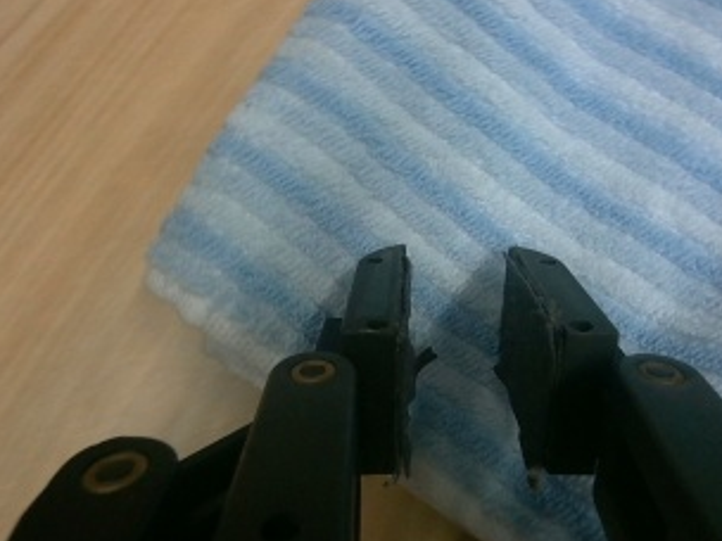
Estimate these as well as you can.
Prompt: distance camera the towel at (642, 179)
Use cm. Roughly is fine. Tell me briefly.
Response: From the lens, the towel at (642, 179) is about 13 centimetres away.

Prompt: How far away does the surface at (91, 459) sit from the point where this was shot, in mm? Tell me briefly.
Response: The distance from the camera to the surface at (91, 459) is 63 millimetres.

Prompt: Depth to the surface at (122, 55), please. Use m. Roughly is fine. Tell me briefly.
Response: From where the picture was taken, the surface at (122, 55) is about 0.14 metres away.

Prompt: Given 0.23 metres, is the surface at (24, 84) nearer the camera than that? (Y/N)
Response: Y.

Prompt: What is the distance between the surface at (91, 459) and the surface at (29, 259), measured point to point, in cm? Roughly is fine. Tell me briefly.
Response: The distance from the surface at (91, 459) to the surface at (29, 259) is 9 centimetres.

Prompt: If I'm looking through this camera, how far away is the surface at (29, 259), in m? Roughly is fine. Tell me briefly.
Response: The surface at (29, 259) lies at roughly 0.13 metres from the camera.

